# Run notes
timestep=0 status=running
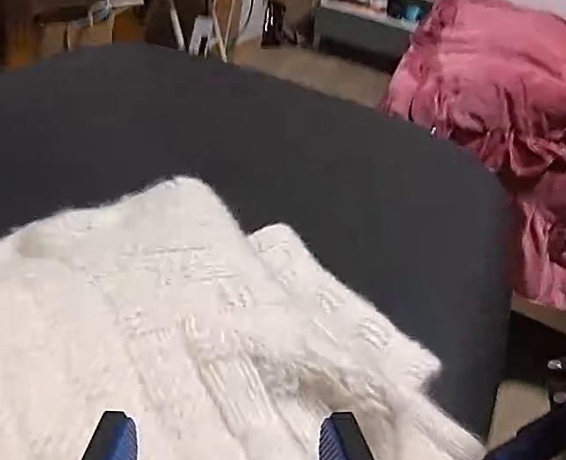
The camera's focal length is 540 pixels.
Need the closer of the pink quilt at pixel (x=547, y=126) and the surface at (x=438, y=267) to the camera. the surface at (x=438, y=267)
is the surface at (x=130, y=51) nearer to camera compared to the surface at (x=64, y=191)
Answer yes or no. no
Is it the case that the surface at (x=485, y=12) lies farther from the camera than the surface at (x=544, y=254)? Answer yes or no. yes
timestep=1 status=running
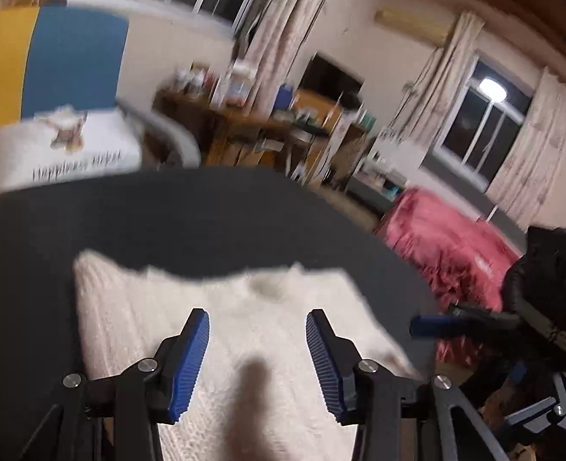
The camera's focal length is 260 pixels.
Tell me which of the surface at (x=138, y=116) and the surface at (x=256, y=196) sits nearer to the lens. the surface at (x=256, y=196)
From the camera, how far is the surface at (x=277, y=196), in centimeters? 53.2 centimeters
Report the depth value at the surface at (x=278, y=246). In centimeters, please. 38.5 centimeters
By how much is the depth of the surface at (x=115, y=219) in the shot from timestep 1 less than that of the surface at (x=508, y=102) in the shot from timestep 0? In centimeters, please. 56.8 centimeters
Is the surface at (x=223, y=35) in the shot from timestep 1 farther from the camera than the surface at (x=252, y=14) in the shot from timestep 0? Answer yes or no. no
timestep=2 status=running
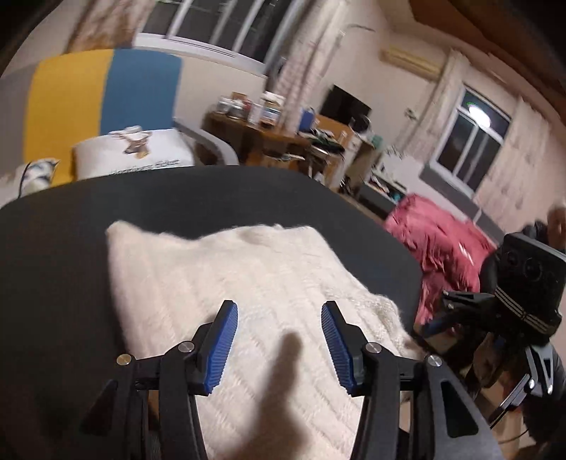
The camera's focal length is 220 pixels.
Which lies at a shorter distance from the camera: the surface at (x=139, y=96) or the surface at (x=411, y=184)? the surface at (x=139, y=96)
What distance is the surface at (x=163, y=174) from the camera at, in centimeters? 40.1 centimeters
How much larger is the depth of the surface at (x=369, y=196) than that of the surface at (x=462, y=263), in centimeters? 176.5 centimeters
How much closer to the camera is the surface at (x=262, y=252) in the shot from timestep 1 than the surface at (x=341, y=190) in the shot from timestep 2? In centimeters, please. 221.9 centimeters
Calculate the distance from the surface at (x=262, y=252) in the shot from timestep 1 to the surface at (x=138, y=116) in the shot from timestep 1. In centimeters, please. 70.9 centimeters
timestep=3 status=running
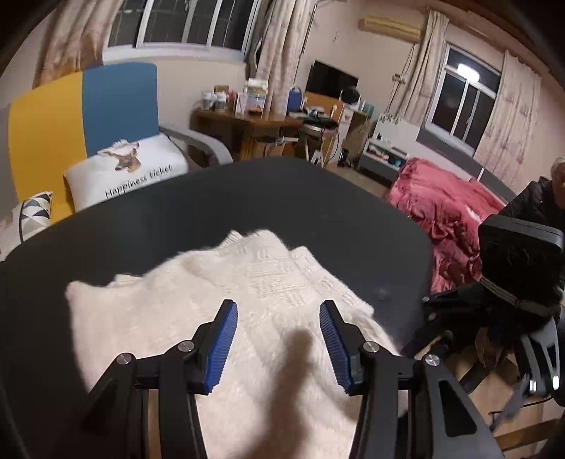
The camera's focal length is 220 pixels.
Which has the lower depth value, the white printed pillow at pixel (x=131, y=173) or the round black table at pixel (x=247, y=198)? the round black table
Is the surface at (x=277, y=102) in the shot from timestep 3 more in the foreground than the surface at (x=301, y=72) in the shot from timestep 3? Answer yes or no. yes
